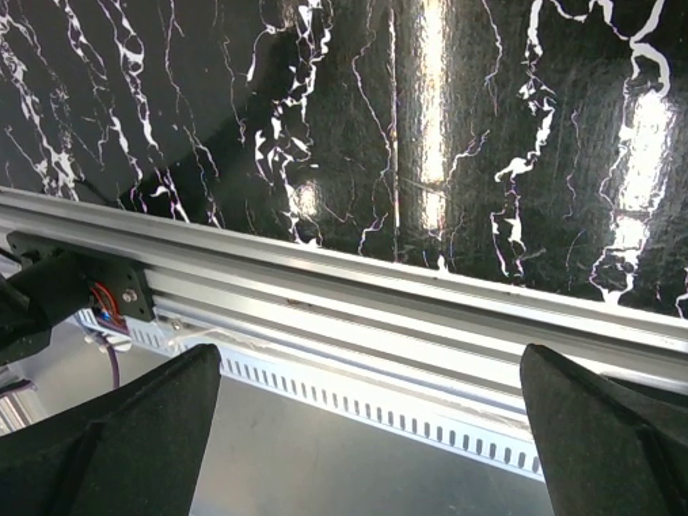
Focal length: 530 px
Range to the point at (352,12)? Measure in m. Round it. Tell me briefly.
0.30 m or so.
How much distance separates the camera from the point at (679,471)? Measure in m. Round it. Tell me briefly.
Close to 0.07 m.
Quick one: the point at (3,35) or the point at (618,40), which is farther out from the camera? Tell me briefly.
The point at (3,35), it's more distant.
